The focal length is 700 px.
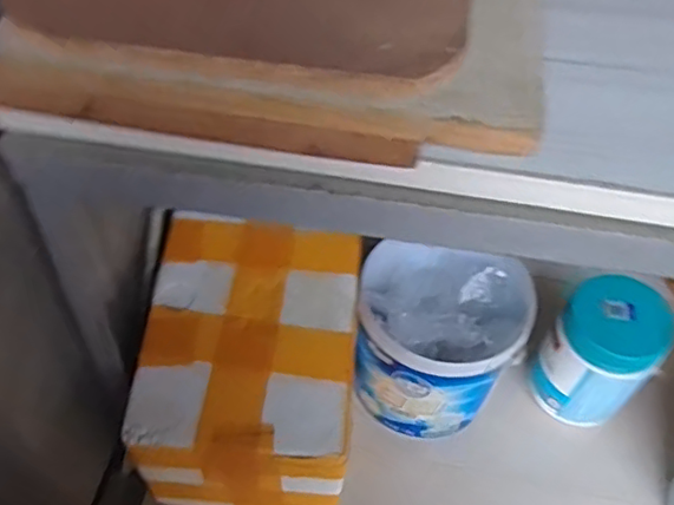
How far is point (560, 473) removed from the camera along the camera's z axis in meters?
0.662

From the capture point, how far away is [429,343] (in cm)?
59.8

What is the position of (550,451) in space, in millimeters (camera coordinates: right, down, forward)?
(211, 199, 673)

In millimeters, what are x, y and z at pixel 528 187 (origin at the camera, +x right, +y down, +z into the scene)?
(97, -31, 364)

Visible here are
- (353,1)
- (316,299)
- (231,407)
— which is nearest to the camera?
(353,1)

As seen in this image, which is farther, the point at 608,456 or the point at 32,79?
the point at 608,456

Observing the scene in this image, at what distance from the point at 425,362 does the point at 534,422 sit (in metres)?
0.174

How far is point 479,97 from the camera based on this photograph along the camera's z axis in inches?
14.08

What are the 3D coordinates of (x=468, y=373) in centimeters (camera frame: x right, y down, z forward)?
(11.2, 10.7, 59.3)

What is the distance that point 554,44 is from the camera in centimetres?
41.8

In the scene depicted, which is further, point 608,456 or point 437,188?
point 608,456

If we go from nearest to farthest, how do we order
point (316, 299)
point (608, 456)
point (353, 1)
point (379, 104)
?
1. point (379, 104)
2. point (353, 1)
3. point (316, 299)
4. point (608, 456)

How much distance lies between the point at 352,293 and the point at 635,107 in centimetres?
28.2

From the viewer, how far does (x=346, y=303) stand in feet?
1.969

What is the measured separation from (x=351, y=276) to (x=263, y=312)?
85 millimetres

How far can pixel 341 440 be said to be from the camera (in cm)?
52.4

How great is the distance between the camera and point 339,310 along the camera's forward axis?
23.40 inches

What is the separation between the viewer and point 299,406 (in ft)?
1.761

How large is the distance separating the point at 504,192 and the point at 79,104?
221 millimetres

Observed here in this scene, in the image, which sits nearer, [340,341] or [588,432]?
[340,341]

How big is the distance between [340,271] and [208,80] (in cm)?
29.2

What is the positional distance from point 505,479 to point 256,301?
0.301 m

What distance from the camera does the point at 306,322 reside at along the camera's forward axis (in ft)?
1.930
